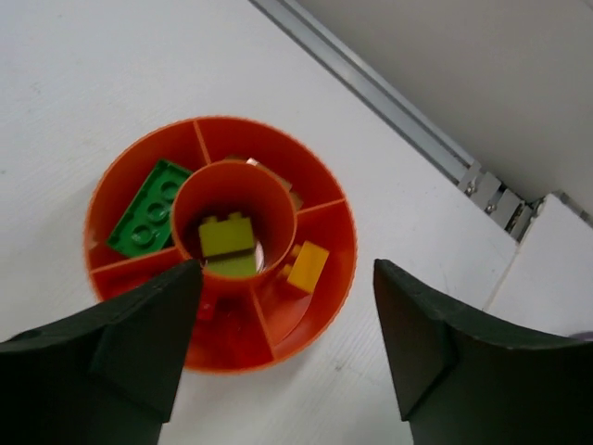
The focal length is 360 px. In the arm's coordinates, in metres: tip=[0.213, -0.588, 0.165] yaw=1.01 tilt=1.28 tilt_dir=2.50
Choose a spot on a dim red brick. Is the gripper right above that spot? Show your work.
Dim red brick: at (206, 311)
Spot straight below the gripper: (241, 316)
Offset right in the picture ≈ -0.028 m
Offset up in the picture ≈ -0.008 m
Picture right, in the arm's axes = (cos(yaw), sin(yaw)) = (cos(1.01), sin(1.01)) = (0.532, 0.847)
Picture up, in the arm's axes = (-sin(yaw), cos(yaw)) = (-0.847, 0.532)
Move = offset right × picture right + offset up × picture up = -0.028 × (0.532, 0.847) + (-0.008) × (-0.847, 0.532) = (-0.008, -0.028) m
Target = tip + move = (0.213, -0.588) + (-0.008, -0.028) = (0.205, -0.616) m
Distance to move = √((-0.008)² + (-0.028)²) = 0.029 m
Lined up (within 0.02 m)? 0.029 ≥ 0.02, so no
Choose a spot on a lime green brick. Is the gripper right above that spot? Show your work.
Lime green brick: at (227, 234)
Spot straight below the gripper: (241, 316)
Offset right in the picture ≈ -0.019 m
Offset up in the picture ≈ 0.039 m
Picture right, in the arm's axes = (cos(yaw), sin(yaw)) = (cos(1.01), sin(1.01)) = (0.532, 0.847)
Picture up, in the arm's axes = (-sin(yaw), cos(yaw)) = (-0.847, 0.532)
Move = offset right × picture right + offset up × picture up = -0.019 × (0.532, 0.847) + 0.039 × (-0.847, 0.532) = (-0.043, 0.005) m
Target = tip + move = (0.213, -0.588) + (-0.043, 0.005) = (0.170, -0.583) m
Distance to move = √((-0.043)² + 0.005²) = 0.043 m
Lined up (within 0.02 m)? 0.043 ≥ 0.02, so no
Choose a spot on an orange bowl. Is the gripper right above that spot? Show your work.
Orange bowl: at (320, 320)
Spot straight below the gripper: (241, 316)
Offset right in the picture ≈ 0.037 m
Offset up in the picture ≈ -0.011 m
Picture right, in the arm's axes = (cos(yaw), sin(yaw)) = (cos(1.01), sin(1.01)) = (0.532, 0.847)
Picture up, in the arm's axes = (-sin(yaw), cos(yaw)) = (-0.847, 0.532)
Move = offset right × picture right + offset up × picture up = 0.037 × (0.532, 0.847) + (-0.011) × (-0.847, 0.532) = (0.029, 0.025) m
Target = tip + move = (0.213, -0.588) + (0.029, 0.025) = (0.242, -0.563) m
Distance to move = √(0.029² + 0.025²) = 0.038 m
Lined up (within 0.02 m)? 0.038 ≥ 0.02, so no
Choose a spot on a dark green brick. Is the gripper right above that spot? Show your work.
Dark green brick: at (148, 209)
Spot straight below the gripper: (241, 316)
Offset right in the picture ≈ -0.069 m
Offset up in the picture ≈ 0.053 m
Picture right, in the arm's axes = (cos(yaw), sin(yaw)) = (cos(1.01), sin(1.01)) = (0.532, 0.847)
Picture up, in the arm's axes = (-sin(yaw), cos(yaw)) = (-0.847, 0.532)
Move = offset right × picture right + offset up × picture up = -0.069 × (0.532, 0.847) + 0.053 × (-0.847, 0.532) = (-0.082, -0.030) m
Target = tip + move = (0.213, -0.588) + (-0.082, -0.030) = (0.131, -0.618) m
Distance to move = √((-0.082)² + (-0.030)²) = 0.087 m
Lined up (within 0.02 m)? 0.087 ≥ 0.02, so no
